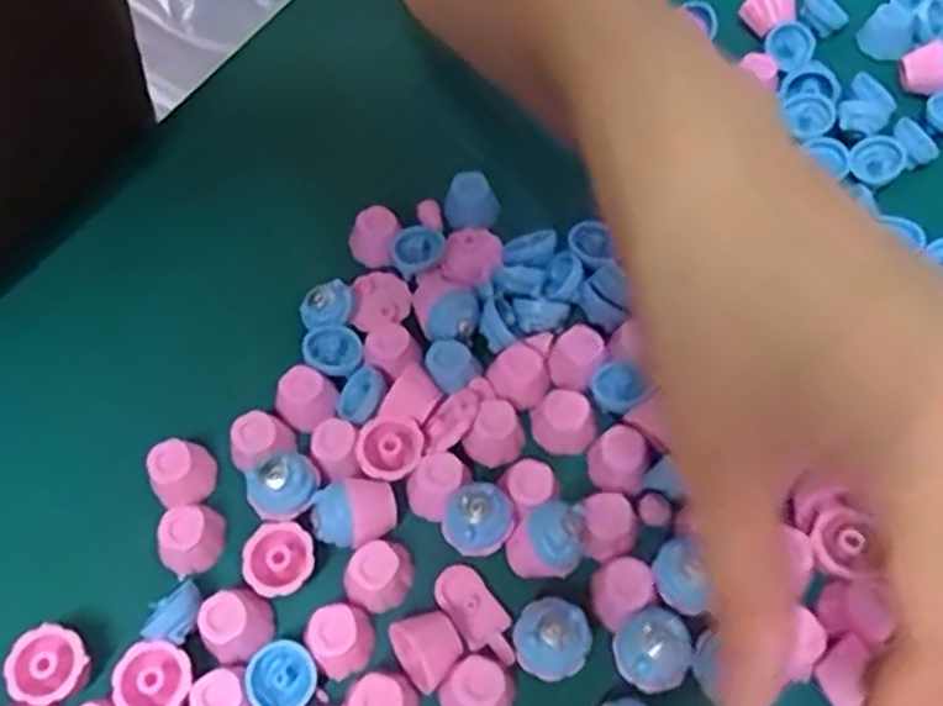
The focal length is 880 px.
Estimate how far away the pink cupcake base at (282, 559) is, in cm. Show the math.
Opposite edges: (276, 521), (276, 597)
Actual span ≈ 2.2 cm
Apparent span = 597 - 521 = 76 px
Depth = focal length * actual span / apparent span = 880 * 2.2 / 76 = 25.5 cm
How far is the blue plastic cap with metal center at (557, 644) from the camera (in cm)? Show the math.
Opposite edges: (551, 596), (551, 682)
Actual span ≈ 2.3 cm
Apparent span = 682 - 596 = 86 px
Depth = focal length * actual span / apparent span = 880 * 2.3 / 86 = 23.5 cm
